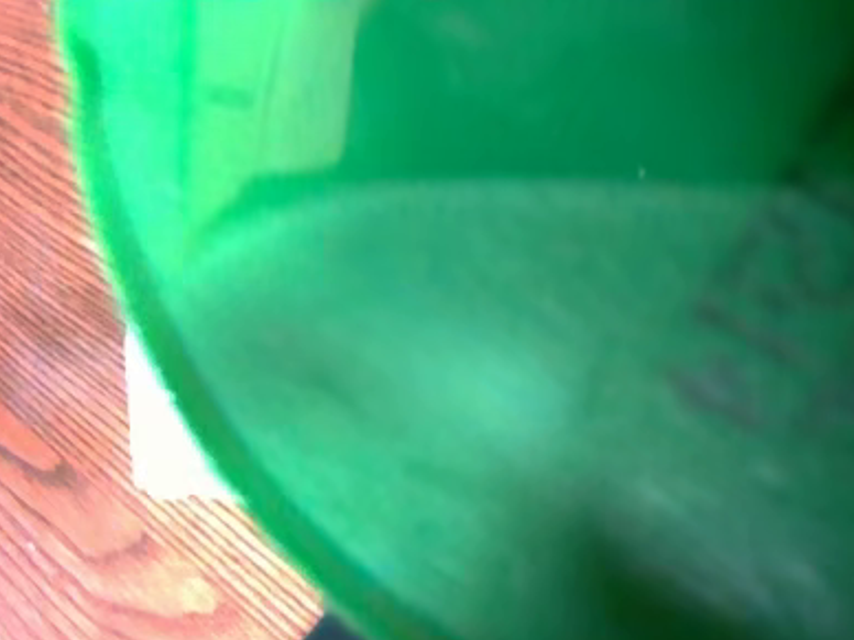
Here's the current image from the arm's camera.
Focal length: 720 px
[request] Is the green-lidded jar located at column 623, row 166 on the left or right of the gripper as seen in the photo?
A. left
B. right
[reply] B
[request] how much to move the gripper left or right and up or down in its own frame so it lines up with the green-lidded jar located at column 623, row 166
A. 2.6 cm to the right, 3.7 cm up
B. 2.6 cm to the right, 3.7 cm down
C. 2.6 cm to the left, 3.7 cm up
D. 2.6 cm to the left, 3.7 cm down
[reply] A
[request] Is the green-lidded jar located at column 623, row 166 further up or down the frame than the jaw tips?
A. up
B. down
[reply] A
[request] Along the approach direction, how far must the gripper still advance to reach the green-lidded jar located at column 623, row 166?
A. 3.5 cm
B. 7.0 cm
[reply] A
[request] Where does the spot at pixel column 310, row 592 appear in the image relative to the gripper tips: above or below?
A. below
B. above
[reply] A
